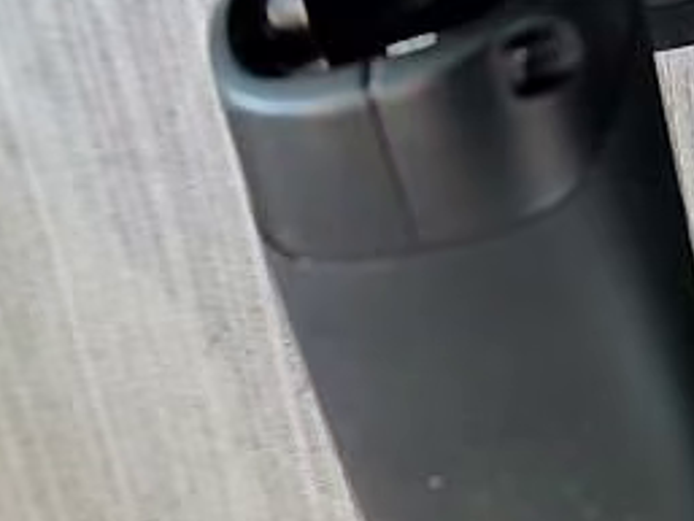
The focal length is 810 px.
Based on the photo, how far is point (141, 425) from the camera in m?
0.742

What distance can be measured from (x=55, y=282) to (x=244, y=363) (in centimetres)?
18.9

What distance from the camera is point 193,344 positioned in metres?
0.700

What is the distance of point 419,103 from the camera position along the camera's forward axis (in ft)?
0.165

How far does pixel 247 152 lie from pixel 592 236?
24 millimetres

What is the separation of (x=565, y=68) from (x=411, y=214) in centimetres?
1.3

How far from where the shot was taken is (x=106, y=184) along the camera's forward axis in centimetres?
69.7

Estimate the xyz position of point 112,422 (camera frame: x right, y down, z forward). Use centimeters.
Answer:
(-20.8, 14.6, 75.4)

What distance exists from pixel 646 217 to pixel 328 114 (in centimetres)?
2.2

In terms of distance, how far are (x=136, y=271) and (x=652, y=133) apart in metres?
0.682

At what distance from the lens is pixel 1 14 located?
2.296ft

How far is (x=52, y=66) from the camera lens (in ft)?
2.268

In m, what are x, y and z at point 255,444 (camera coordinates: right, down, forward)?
(-0.076, 0.156, 0.699)

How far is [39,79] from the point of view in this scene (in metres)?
0.699

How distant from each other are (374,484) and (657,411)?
2.5 cm

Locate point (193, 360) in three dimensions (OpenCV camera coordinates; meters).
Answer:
(-0.128, 0.085, 0.704)

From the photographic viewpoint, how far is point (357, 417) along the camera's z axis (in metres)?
0.066

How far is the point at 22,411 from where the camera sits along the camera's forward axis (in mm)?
794
